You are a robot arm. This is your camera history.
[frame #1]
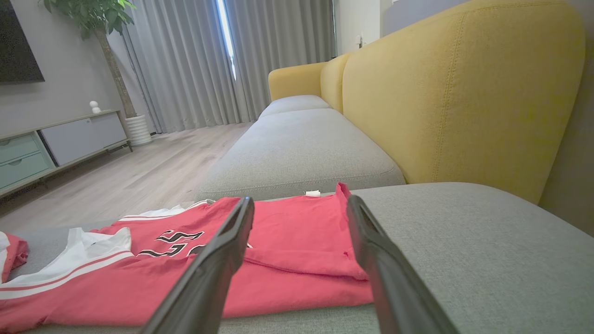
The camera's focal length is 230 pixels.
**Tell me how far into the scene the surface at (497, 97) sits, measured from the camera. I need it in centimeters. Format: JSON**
{"result_cm": 42.6}

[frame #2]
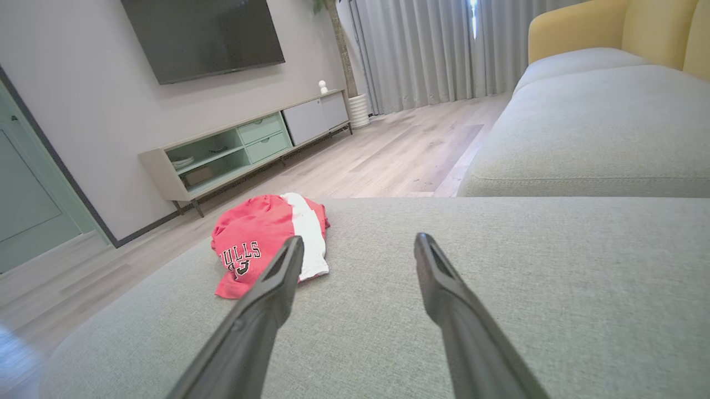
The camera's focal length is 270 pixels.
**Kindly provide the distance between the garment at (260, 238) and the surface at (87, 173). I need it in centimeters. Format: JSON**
{"result_cm": 199.1}

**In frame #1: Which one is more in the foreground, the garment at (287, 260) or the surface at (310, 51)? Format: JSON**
{"result": "garment at (287, 260)"}

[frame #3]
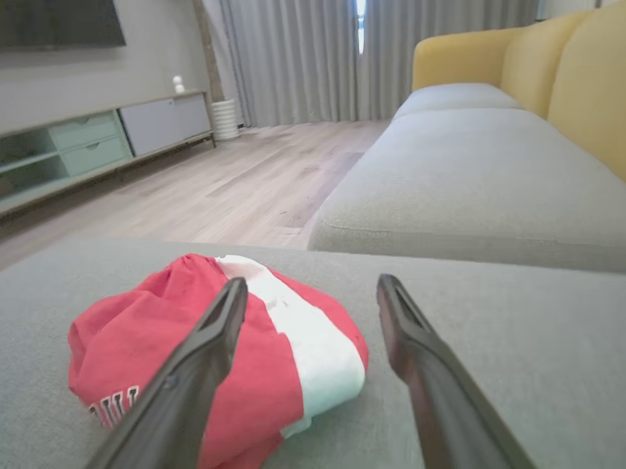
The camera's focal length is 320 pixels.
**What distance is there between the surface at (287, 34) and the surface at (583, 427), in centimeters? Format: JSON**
{"result_cm": 392.4}

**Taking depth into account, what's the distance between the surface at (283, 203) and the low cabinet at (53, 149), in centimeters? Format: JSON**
{"result_cm": 135.6}

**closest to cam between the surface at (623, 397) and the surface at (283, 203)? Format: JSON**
{"result": "surface at (623, 397)"}

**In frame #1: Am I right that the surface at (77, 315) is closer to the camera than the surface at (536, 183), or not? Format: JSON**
{"result": true}

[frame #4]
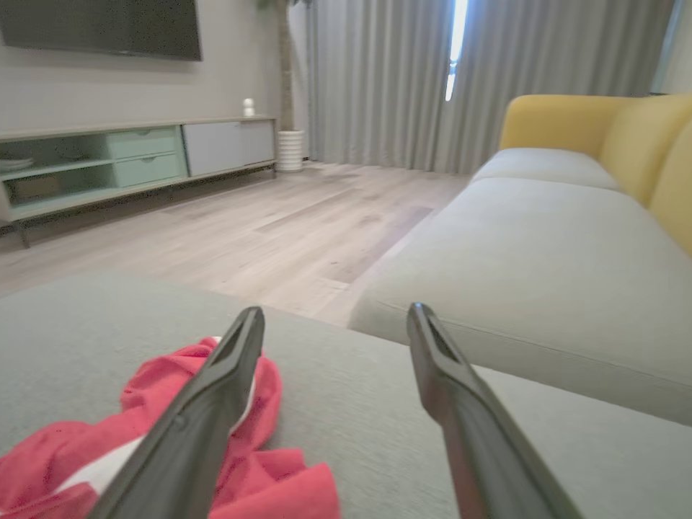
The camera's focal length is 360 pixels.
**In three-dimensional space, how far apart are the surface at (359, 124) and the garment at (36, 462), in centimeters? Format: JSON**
{"result_cm": 387.4}

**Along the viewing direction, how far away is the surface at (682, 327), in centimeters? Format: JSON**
{"result_cm": 45.5}

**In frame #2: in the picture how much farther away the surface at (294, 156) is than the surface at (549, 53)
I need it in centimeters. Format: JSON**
{"result_cm": 77.6}

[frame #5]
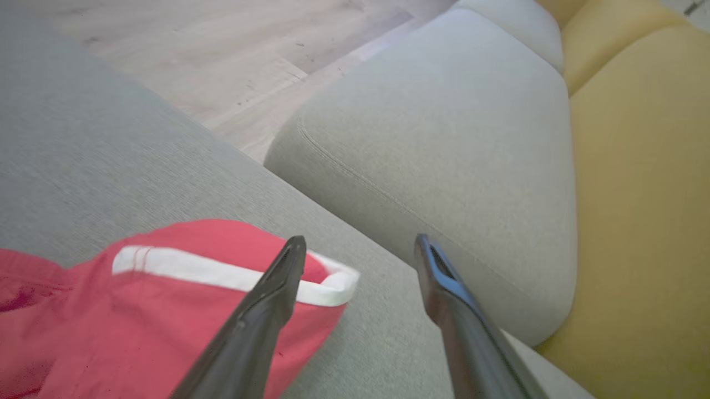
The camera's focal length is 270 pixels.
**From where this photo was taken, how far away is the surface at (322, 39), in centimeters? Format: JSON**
{"result_cm": 127.3}

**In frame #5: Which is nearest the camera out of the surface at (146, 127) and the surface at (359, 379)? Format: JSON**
{"result": "surface at (359, 379)"}

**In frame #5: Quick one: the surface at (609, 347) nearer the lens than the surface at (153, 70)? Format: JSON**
{"result": true}

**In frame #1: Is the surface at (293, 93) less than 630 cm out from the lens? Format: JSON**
{"result": true}

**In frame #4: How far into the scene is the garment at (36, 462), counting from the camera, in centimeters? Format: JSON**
{"result_cm": 17.9}

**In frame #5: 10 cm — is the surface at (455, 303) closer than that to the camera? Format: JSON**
{"result": true}

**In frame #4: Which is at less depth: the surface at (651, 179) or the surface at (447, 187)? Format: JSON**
{"result": "surface at (651, 179)"}

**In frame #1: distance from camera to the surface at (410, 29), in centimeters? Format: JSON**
{"result_cm": 60.2}

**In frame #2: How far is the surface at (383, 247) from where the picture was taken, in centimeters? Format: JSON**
{"result_cm": 31.8}

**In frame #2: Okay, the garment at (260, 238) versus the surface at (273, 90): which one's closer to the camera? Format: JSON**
{"result": "garment at (260, 238)"}

